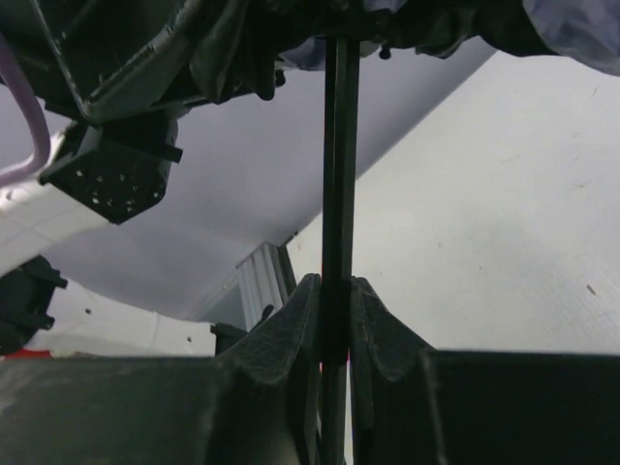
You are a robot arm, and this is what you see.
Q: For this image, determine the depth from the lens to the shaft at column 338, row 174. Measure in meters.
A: 0.121
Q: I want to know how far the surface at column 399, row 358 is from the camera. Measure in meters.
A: 0.075
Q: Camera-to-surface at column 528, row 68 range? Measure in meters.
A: 0.579
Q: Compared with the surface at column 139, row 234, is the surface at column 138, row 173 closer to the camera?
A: Yes.
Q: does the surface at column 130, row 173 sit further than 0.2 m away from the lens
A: Yes.
